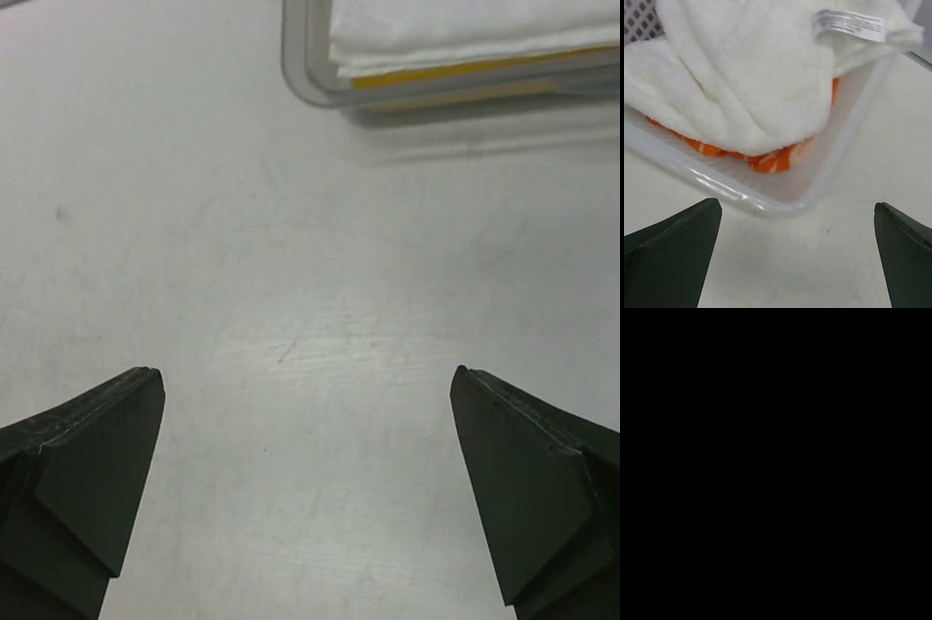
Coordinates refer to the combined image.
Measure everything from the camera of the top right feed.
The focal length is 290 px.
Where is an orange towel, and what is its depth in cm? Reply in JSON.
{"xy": [770, 160], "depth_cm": 31.9}
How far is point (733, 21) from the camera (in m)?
0.27
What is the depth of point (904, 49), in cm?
28.9
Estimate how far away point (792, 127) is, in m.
0.28
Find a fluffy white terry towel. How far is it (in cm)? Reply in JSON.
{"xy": [755, 75], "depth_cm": 27.4}
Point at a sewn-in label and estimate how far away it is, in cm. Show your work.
Location: (850, 24)
Endpoints: (813, 22), (884, 28)
Size in the image = √((884 - 813)² + (28 - 22)²) = 71 px
True size ≈ 6.7 cm
Depth = focal length · true size / size in the image = 290 · 6.7 / 71 = 27.4 cm
